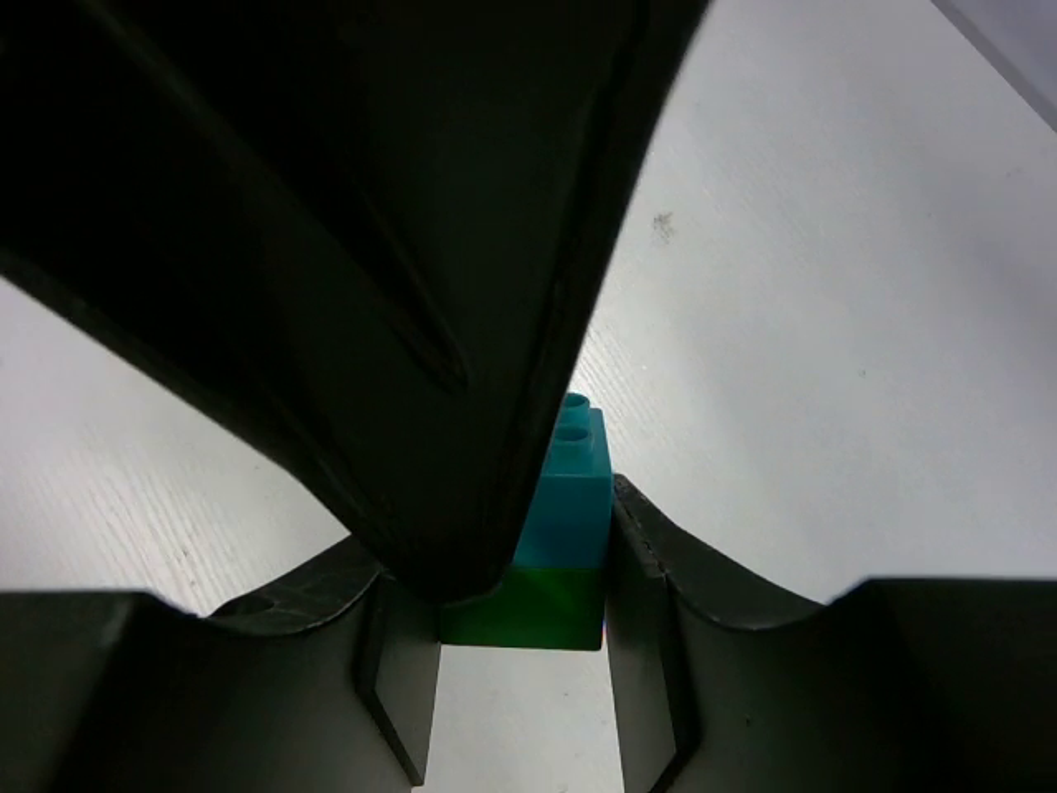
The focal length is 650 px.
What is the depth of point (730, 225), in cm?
38.5
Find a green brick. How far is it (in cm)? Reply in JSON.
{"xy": [545, 610], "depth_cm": 12.4}
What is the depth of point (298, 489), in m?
0.34
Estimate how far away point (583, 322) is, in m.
0.06
